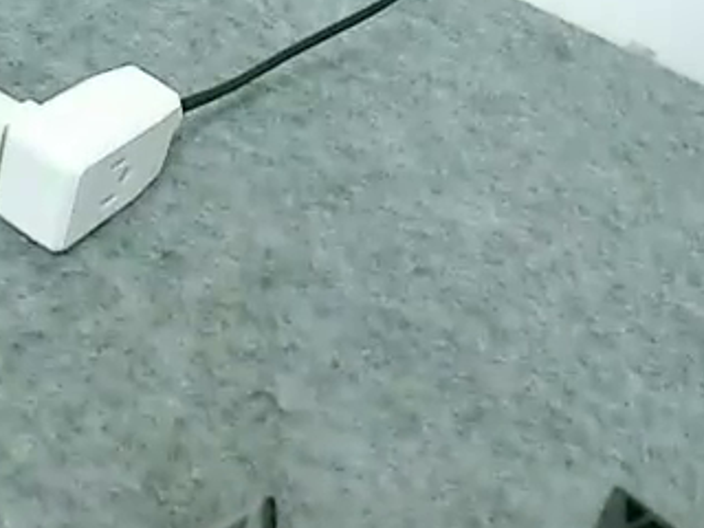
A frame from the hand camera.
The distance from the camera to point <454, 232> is 27.0cm.
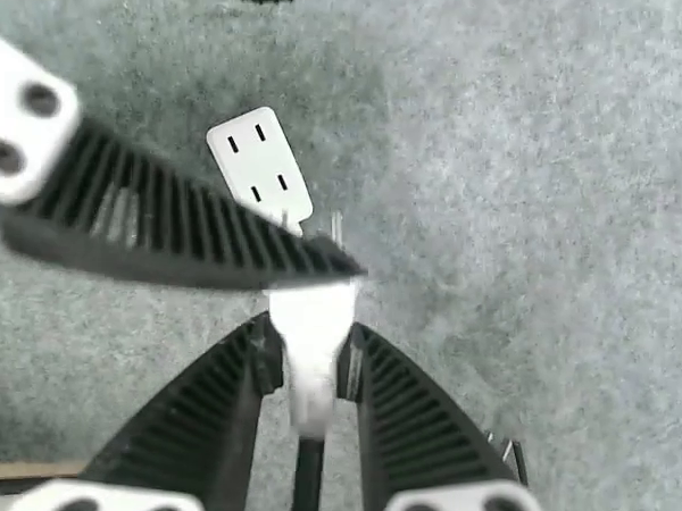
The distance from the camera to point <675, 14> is 27.3cm.
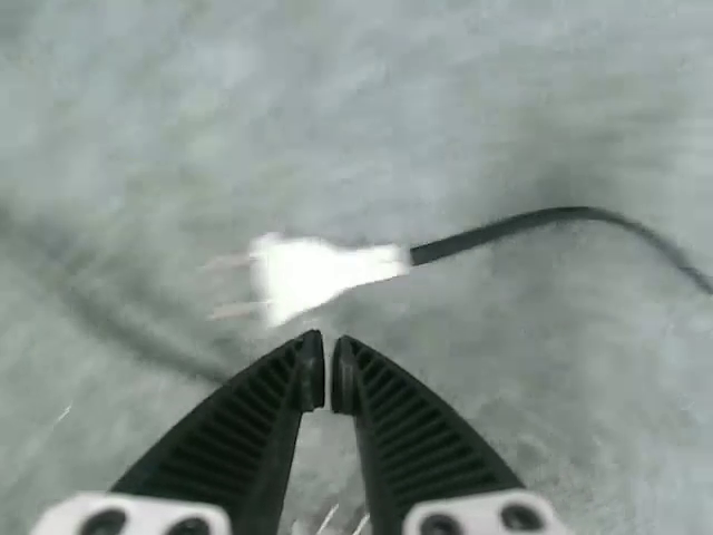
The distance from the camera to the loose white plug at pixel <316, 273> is 15.1cm.
